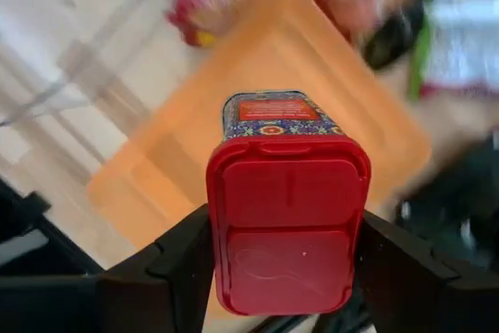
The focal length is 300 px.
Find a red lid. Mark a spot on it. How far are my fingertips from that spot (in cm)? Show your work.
Where the fingertips would meet: pixel (285, 219), depth: about 10.9 cm
Red lid: pixel (287, 180), depth: about 8.2 cm
Ahead = object depth - fingertip depth = 8.2 - 10.9 = -2.7 cm
Right of the fingertips: about -0.2 cm
Down from the fingertips: about -1.5 cm
Straight-line distance = sqrt(ahead^2 + right^2 + down^2) = sqrt((-2.7)^2 + (-0.2)^2 + (-1.5)^2) = 3.1 cm
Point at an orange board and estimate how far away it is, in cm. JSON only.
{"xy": [284, 51], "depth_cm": 29.3}
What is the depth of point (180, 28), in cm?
29.1
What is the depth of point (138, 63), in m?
0.302
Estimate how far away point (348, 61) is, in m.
0.289
